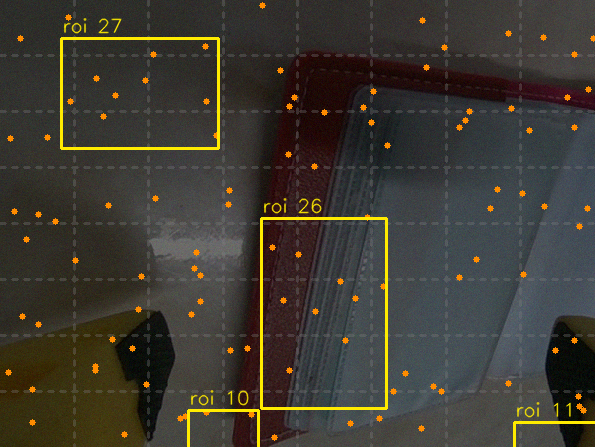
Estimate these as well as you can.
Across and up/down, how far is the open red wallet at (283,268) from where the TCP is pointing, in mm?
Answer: 17 millimeters to the left; 3 millimeters up
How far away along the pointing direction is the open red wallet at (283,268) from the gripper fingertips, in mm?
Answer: 17 millimeters
